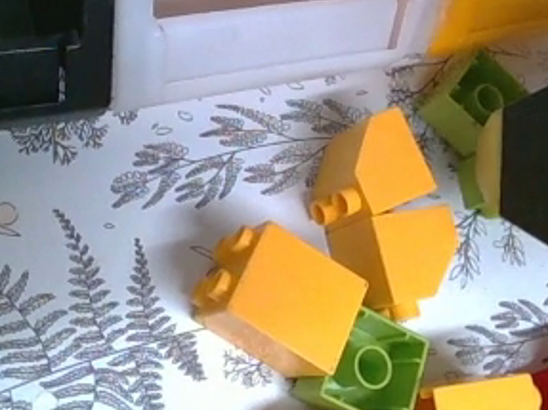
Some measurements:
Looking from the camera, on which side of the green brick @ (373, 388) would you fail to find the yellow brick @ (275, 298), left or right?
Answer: right
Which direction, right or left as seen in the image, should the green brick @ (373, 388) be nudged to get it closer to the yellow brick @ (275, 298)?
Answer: left
